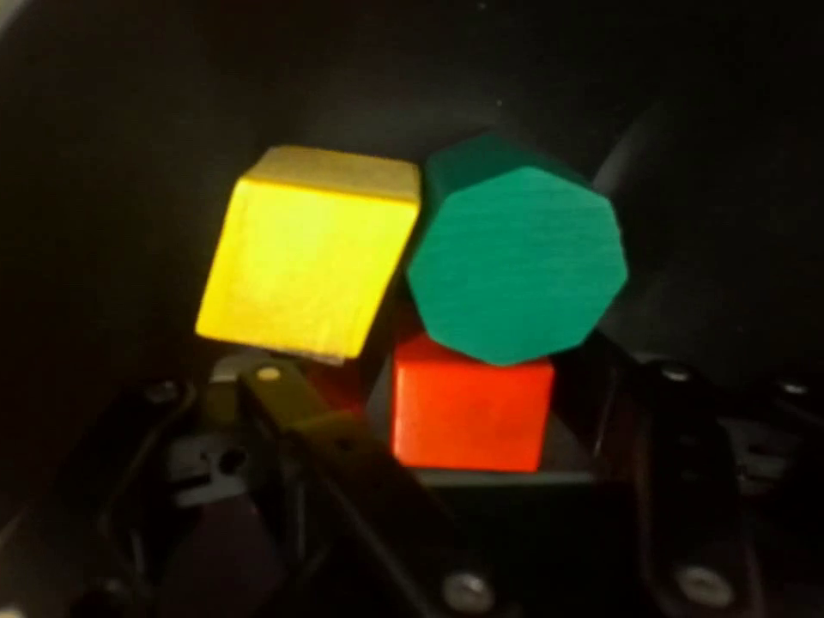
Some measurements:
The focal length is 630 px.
Edge to edge, how wide is the yellow block seen at (322, 213)? Reply in plain English.
Best guess: 3.4cm.

